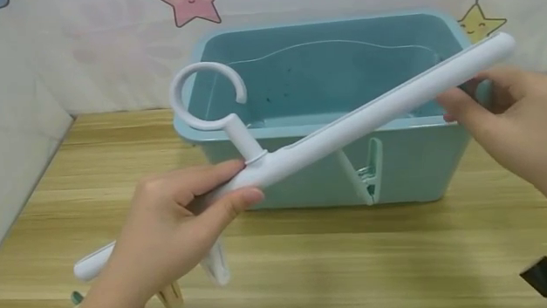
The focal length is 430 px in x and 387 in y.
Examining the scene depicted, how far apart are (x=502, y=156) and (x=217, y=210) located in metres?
0.200

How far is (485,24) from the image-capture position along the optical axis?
60.4cm

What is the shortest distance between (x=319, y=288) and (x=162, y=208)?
251mm

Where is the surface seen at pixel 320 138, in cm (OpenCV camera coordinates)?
(3.2, -1.2, 29.8)

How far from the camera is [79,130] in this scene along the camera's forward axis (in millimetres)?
708

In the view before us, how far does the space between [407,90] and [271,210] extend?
295 millimetres

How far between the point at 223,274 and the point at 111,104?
1.603ft

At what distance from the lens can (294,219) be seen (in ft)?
1.723

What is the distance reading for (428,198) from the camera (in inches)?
20.80

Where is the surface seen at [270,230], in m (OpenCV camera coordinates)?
(-0.003, 0.101, 0.524)

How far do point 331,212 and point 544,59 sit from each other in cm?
42.6

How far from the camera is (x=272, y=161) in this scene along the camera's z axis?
30.9 centimetres

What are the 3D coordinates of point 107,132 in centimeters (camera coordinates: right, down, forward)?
(-27.6, -4.0, 70.1)

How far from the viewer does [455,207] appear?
51.3 cm

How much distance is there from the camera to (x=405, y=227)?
0.504 m

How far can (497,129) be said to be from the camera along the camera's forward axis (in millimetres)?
296

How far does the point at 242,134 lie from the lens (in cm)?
30.8

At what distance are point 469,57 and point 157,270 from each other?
0.250 m
